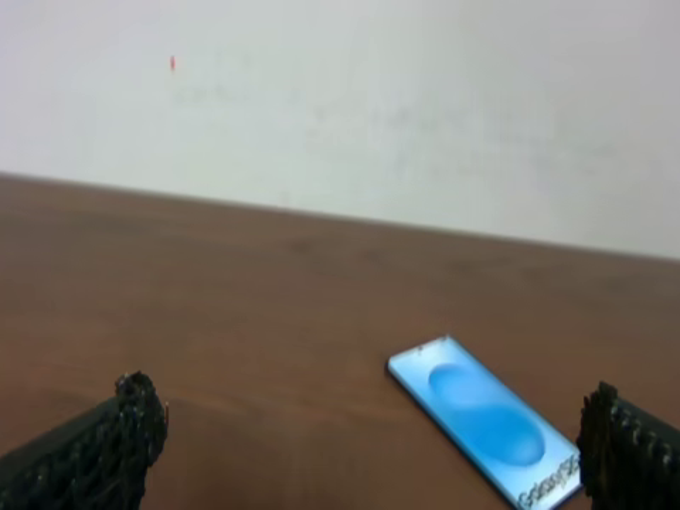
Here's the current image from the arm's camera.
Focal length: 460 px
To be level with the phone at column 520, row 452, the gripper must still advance 0.157m.
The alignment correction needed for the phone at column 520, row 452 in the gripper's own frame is 0.105m to the right and 0.193m down.
